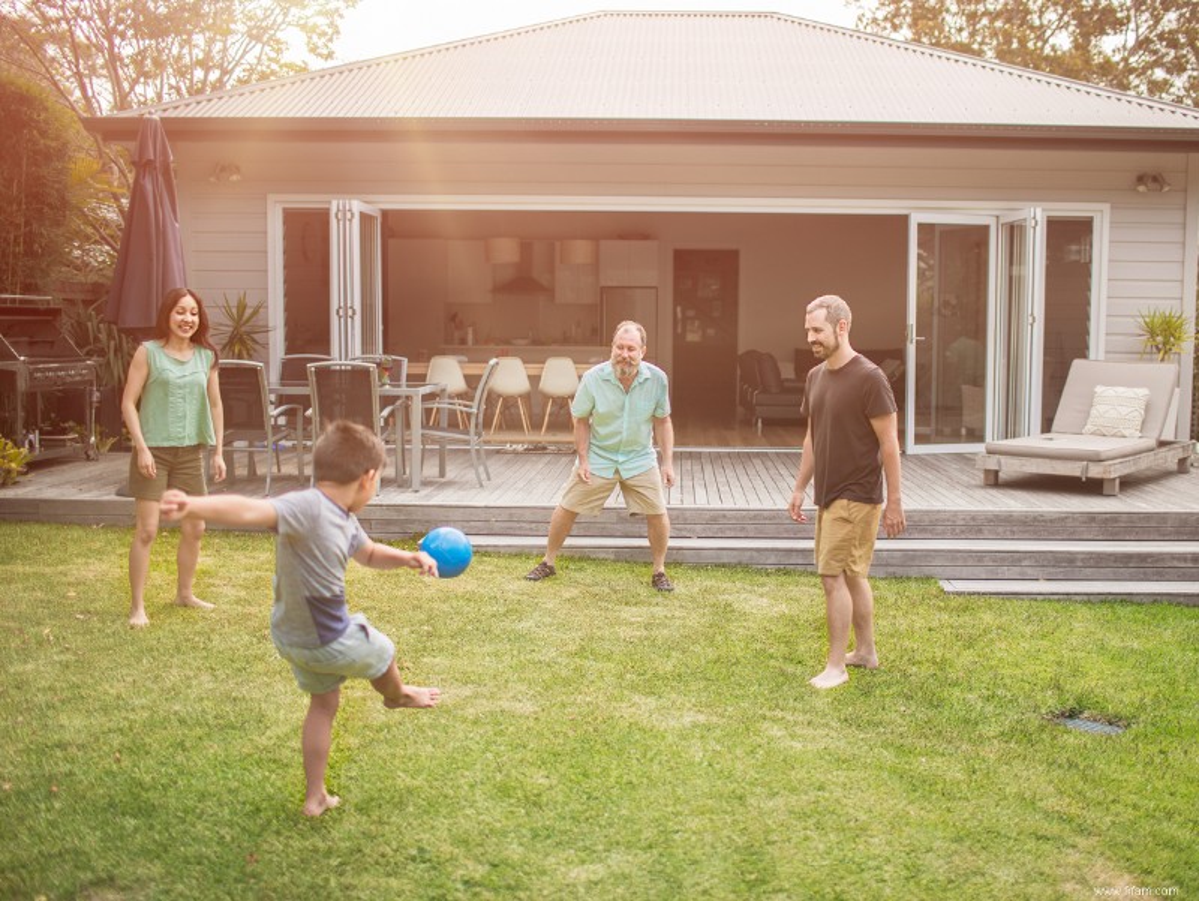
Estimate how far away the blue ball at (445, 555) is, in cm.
338.7
